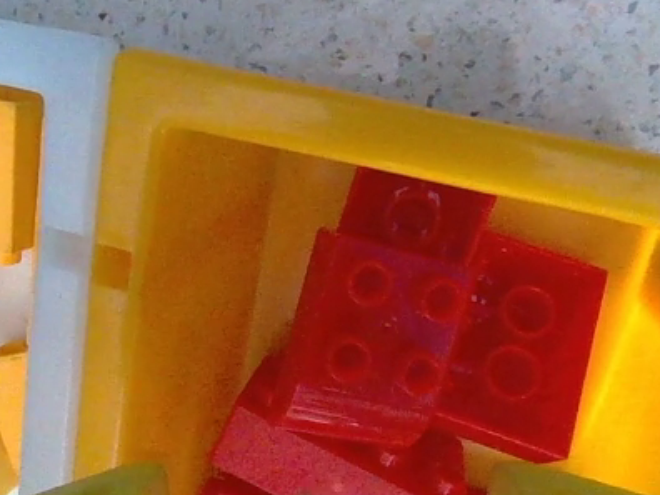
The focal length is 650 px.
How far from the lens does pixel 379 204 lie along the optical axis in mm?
148

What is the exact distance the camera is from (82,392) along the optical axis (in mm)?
114

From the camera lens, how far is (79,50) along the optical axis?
100 mm

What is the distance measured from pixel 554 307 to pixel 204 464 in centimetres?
9.7

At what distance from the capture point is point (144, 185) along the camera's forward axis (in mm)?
103

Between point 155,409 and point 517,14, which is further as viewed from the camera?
point 517,14

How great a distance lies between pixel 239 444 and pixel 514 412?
6.6 cm

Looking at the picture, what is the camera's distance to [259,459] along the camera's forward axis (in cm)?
16.0

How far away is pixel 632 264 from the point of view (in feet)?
0.541

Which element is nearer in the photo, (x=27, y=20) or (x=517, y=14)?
(x=517, y=14)

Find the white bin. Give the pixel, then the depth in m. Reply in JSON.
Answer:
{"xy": [79, 64], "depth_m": 0.101}

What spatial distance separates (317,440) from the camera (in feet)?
0.519

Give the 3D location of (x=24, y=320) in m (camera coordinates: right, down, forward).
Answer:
(-0.095, 0.023, 0.200)

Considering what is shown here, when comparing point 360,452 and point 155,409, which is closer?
point 155,409

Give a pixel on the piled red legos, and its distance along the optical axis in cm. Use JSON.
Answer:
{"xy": [425, 330], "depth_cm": 13.6}

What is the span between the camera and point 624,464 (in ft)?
0.506

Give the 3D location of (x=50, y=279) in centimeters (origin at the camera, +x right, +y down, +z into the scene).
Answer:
(-4.8, 0.5, 11.0)

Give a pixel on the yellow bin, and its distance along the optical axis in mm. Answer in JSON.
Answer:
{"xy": [449, 147], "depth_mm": 93}

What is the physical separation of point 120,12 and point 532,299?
0.132 m

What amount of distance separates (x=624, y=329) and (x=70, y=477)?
134mm
